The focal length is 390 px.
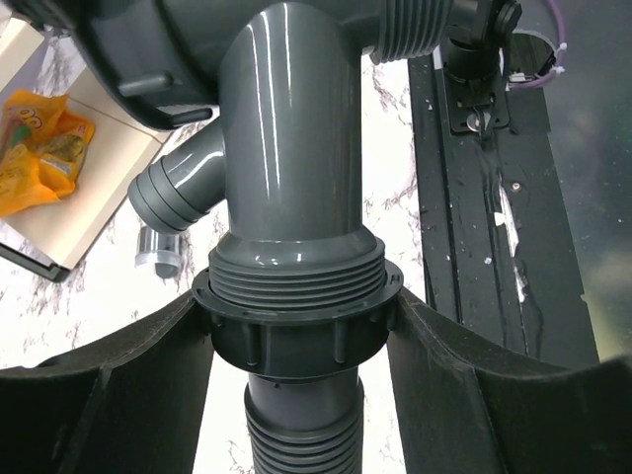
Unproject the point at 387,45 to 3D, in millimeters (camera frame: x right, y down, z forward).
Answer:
(19, -53, 105)

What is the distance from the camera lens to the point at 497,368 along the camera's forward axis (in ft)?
0.23

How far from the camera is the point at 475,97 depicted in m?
0.49

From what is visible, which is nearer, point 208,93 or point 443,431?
point 443,431

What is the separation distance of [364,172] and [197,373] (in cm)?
42.4

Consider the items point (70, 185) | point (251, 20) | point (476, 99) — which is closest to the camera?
point (251, 20)

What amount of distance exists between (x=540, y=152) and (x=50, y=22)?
1.638 feet

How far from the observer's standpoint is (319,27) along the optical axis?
3.55 inches

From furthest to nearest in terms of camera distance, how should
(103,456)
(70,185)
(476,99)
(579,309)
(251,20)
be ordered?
(70,185) > (476,99) > (579,309) > (251,20) > (103,456)

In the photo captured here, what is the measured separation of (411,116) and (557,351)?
33.1cm

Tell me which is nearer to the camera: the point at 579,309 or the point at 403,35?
the point at 403,35

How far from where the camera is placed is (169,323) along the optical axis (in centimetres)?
10.0

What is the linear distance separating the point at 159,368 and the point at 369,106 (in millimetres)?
515

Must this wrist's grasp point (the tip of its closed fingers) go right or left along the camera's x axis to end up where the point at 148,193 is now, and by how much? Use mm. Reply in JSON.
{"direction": "left", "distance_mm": 41}

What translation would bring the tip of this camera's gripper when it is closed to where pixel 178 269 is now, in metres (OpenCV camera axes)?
(-0.180, 0.018, 0.362)

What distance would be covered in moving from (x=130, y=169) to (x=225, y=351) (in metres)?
0.55

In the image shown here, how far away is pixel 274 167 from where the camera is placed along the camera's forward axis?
0.10 meters

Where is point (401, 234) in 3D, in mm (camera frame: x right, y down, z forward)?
(100, -9, 467)

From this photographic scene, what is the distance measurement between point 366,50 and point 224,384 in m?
0.43

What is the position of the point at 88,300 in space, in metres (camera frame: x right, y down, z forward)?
(-0.328, 0.084, 0.546)

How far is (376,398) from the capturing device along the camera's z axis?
16.23 inches

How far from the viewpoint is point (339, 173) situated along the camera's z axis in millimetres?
102

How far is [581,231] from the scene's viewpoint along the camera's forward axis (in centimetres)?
41.7

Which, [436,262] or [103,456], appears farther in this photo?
[436,262]

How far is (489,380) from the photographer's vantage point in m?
0.06

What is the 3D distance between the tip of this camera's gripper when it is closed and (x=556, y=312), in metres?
0.36

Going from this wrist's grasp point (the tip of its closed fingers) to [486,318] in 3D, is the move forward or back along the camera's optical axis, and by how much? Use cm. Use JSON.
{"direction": "forward", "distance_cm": 26.5}
